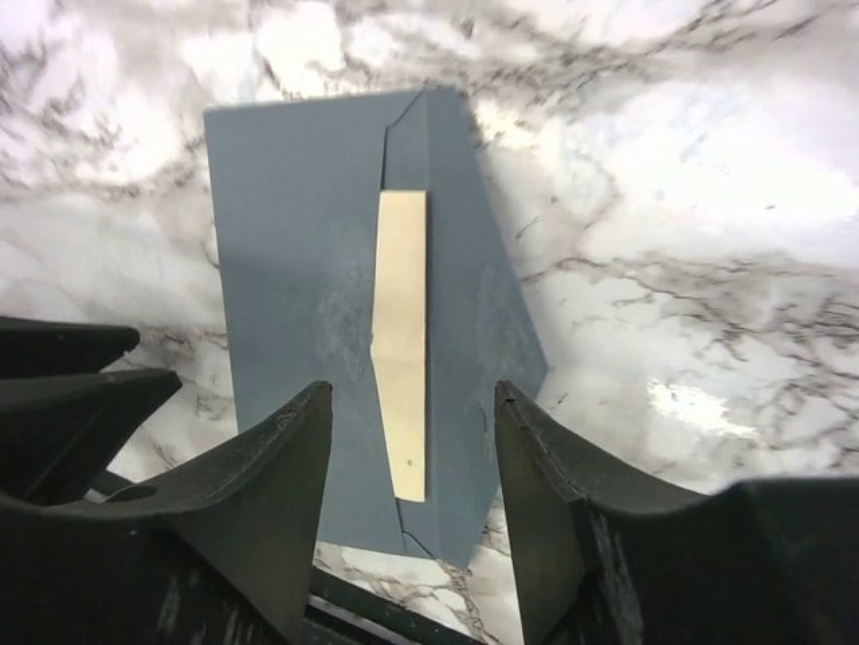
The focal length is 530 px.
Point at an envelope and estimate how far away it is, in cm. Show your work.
Pixel: (297, 269)
Opposite edges: (357, 97), (410, 555)
Size in pixels = √((410 − 357)² + (555 − 97)²) = 461 px
Physical size ≈ 21.9 cm
Depth = focal length × physical size / size in pixels = 530 × 21.9 / 461 = 25.2 cm
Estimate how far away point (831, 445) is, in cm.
20.2
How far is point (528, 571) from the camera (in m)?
0.098
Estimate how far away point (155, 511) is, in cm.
6.4
